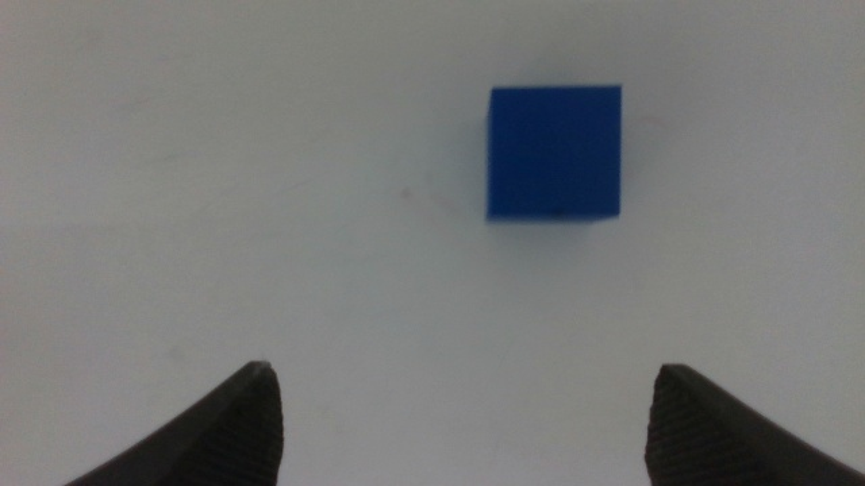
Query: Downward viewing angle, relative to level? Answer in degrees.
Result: 86°
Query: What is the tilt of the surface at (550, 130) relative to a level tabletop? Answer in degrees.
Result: 1°
